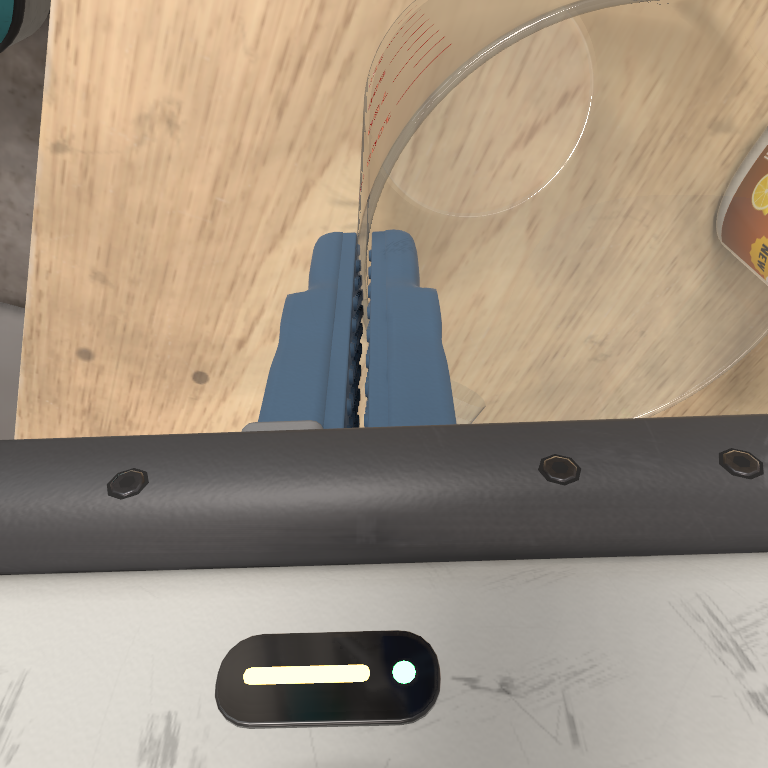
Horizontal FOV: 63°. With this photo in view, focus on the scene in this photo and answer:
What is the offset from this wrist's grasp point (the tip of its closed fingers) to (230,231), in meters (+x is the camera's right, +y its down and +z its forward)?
(-0.068, -0.042, 0.136)

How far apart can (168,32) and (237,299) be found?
121 mm

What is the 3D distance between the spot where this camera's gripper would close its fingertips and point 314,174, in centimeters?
14.1

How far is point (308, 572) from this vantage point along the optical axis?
0.063m

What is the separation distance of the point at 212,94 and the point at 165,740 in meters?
0.262

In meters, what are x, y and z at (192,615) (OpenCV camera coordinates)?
(-0.018, 0.022, 0.059)

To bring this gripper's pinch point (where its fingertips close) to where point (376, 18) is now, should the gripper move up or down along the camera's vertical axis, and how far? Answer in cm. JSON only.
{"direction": "up", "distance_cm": 11.4}

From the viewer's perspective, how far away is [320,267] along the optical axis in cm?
14.0

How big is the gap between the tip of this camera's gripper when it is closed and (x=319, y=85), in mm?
138

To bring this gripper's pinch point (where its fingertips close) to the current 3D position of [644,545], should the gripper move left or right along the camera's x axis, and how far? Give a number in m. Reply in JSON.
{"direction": "right", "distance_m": 0.031}

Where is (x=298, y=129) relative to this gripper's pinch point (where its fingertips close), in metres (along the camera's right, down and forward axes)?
(-0.033, -0.080, 0.109)

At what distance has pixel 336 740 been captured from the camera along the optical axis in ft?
0.163

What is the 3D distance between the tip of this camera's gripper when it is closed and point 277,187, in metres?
0.145

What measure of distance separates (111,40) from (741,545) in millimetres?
275

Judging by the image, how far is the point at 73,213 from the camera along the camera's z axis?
286 millimetres

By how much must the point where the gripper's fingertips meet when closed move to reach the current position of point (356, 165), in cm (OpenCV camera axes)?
(-0.8, -6.8, 12.1)

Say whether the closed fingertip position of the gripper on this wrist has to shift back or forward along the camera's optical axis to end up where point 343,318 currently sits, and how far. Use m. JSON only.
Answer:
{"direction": "back", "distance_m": 0.037}

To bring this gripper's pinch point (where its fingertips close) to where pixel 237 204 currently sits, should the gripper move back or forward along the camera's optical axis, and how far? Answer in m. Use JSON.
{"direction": "forward", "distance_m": 0.128}

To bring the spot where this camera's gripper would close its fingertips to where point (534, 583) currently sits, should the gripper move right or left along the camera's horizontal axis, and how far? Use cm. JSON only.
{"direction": "right", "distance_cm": 1.9}

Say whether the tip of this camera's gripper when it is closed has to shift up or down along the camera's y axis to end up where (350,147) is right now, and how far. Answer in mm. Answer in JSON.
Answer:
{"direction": "up", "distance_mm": 75}
